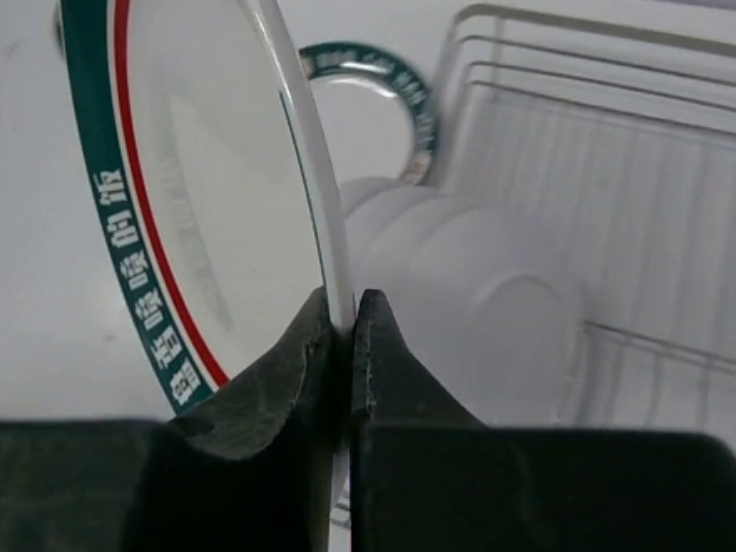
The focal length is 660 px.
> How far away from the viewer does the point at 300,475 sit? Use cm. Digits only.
6.7
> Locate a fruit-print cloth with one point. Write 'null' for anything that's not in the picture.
null
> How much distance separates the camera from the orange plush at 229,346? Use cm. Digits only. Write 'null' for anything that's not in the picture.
null
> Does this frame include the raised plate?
Yes
